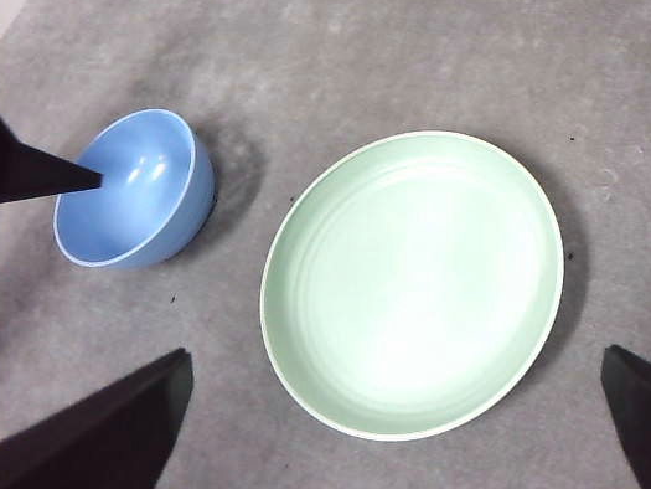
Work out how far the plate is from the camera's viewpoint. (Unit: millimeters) 362 mm
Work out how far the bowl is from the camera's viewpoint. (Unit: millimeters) 486 mm
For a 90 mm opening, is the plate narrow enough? no
